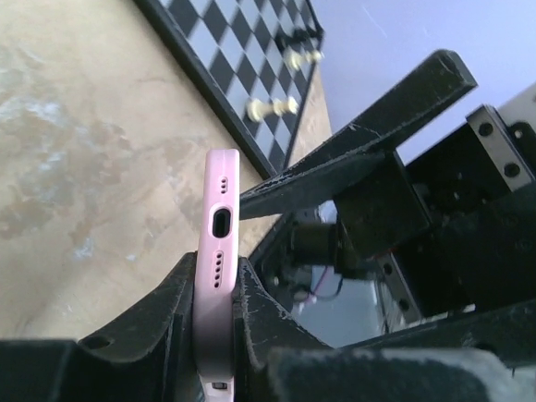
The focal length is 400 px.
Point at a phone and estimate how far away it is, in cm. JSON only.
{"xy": [213, 277], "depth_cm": 11.3}
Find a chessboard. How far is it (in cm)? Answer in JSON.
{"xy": [219, 16], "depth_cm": 41.1}
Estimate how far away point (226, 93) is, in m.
0.422
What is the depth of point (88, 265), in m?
0.296
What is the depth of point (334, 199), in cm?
22.7
